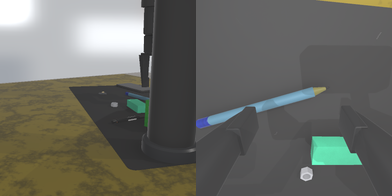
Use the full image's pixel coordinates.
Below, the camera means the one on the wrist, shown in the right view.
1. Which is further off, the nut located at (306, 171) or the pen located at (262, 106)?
nut
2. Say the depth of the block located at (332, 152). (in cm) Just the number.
14.2
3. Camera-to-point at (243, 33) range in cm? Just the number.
11.5
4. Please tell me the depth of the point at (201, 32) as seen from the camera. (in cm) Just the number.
11.6
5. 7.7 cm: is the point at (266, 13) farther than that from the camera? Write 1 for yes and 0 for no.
1
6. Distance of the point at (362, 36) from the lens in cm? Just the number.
11.0
